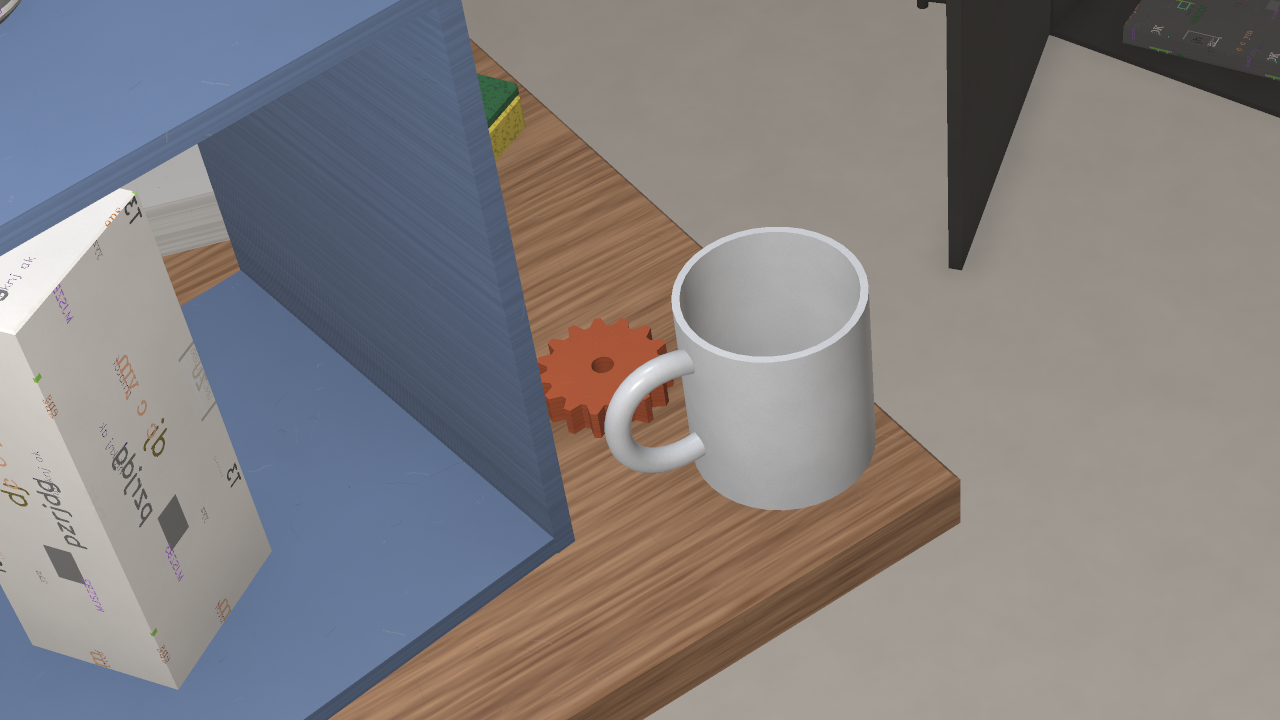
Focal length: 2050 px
Q1. how far is the mug at (x=764, y=404) from the surface at (x=1125, y=154) in real life
A) 1547 mm
B) 5054 mm
C) 2796 mm
A1. A

Q2. need distance the box at (x=114, y=455) to the gear at (x=597, y=373)
A) 221 mm
B) 142 mm
A2. A

Q3. Give the depth of the box at (x=114, y=455) relative to the camera.
A) 1372 mm
B) 5552 mm
C) 2760 mm
D) 682 mm
A3. D

Q4. What's the z-distance of the mug at (x=764, y=404) from the camera?
A) 749 mm
B) 452 mm
C) 164 mm
D) 272 mm
A4. A

Q5. What's the depth to the gear at (x=597, y=373)?
A) 835 mm
B) 1926 mm
C) 549 mm
D) 1268 mm
A5. A

